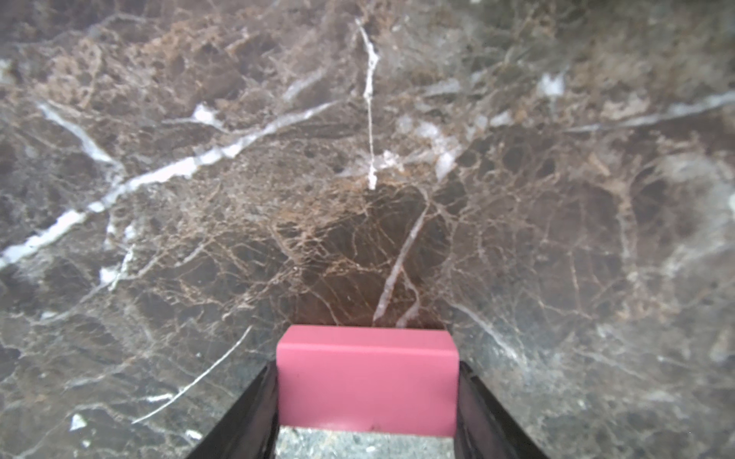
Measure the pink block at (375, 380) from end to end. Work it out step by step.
Physical span ≈ 6.0 cm
Edge pixels: (278, 377), (457, 384)
Span in pixels = √((457 − 278)² + (384 − 377)²) = 179 px
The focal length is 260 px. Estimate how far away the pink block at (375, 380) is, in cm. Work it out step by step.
Distance from the camera = focal length × physical span ÷ span in pixels = 260 × 6.0 ÷ 179 = 8.7 cm
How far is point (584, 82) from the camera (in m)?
0.089
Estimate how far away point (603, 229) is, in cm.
9.3
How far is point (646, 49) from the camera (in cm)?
8.7
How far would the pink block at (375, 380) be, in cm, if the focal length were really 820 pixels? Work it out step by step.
Distance from the camera = focal length × physical span ÷ span in pixels = 820 × 6.0 ÷ 179 = 27.5 cm
